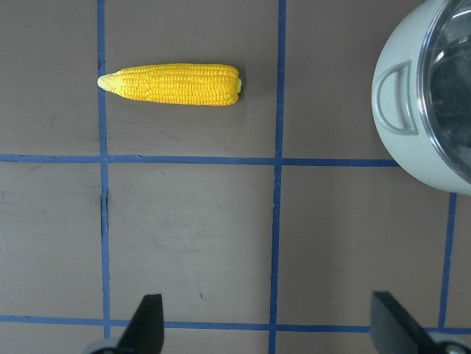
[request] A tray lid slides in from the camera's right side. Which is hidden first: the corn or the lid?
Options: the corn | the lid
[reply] the lid
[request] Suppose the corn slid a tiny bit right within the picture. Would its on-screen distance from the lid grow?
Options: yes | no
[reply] no
